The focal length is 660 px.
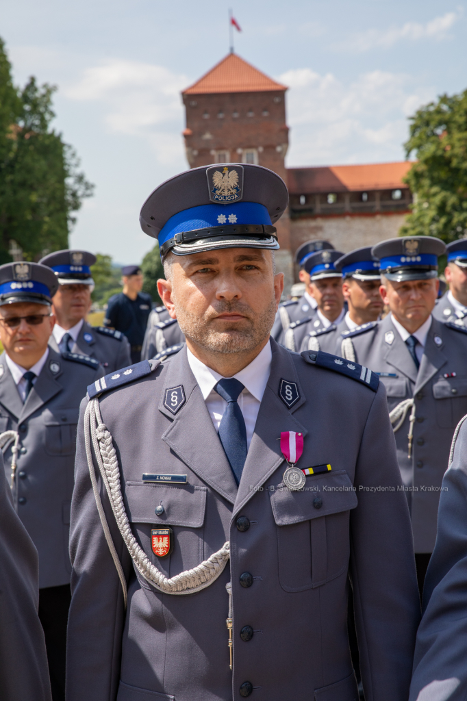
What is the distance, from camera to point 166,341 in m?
6.73

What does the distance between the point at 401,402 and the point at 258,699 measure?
2.66 metres

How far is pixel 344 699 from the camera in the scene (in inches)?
73.8

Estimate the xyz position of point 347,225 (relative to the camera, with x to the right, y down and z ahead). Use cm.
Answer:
(835, -916, 4812)

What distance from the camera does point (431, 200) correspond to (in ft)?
97.5

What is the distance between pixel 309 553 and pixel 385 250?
310cm

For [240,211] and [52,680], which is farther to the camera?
[52,680]

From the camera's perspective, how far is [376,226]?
158 feet

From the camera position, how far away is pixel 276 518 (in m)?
1.86

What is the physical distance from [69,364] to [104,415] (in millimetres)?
2126

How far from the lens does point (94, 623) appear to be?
193cm

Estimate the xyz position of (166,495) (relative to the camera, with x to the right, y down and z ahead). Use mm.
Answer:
(-198, 427, 1926)

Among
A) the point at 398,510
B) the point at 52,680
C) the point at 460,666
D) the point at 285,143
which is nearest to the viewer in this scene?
the point at 460,666

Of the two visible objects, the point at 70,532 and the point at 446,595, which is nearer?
the point at 446,595

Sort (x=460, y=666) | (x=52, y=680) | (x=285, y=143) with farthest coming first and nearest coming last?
(x=285, y=143), (x=52, y=680), (x=460, y=666)

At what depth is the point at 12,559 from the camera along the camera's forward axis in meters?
1.86

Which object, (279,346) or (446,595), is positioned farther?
(279,346)

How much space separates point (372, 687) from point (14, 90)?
33.5 m

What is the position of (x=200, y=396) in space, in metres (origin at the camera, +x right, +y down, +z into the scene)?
(-0.10, 0.14, 2.06)

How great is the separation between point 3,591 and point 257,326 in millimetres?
1031

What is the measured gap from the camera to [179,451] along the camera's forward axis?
6.44ft

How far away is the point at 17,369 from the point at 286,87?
43.9 m

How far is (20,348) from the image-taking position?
3.88 m
